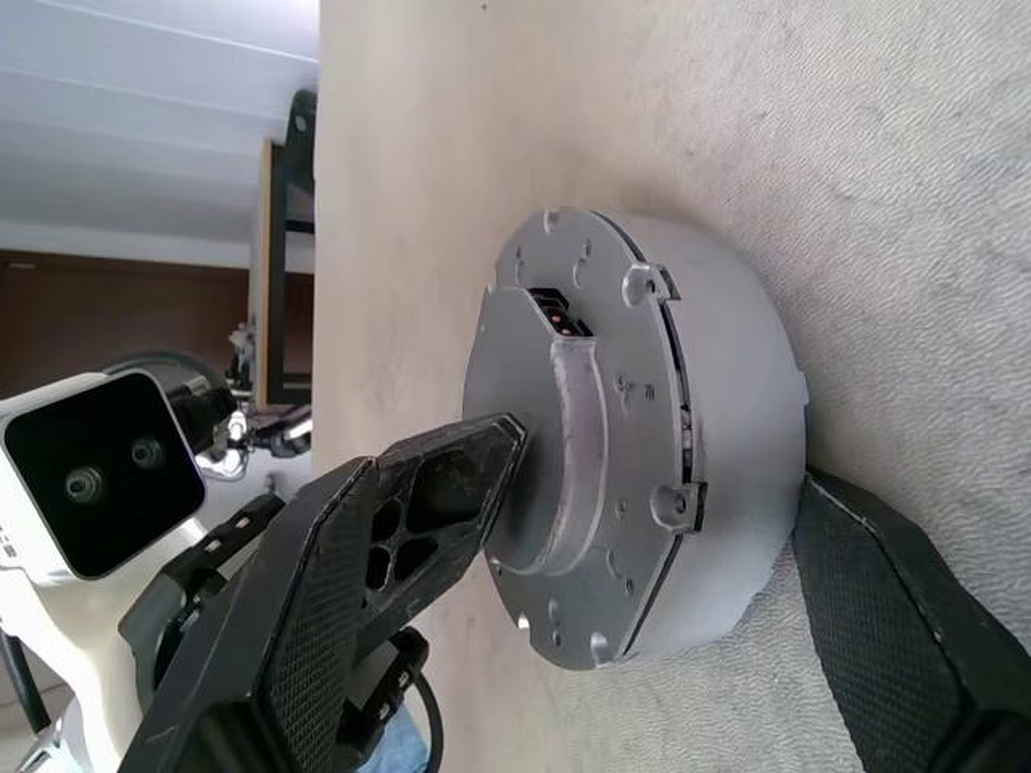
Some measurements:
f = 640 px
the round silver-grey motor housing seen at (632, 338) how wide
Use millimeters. 45
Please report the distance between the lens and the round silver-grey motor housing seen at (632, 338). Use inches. 3.6
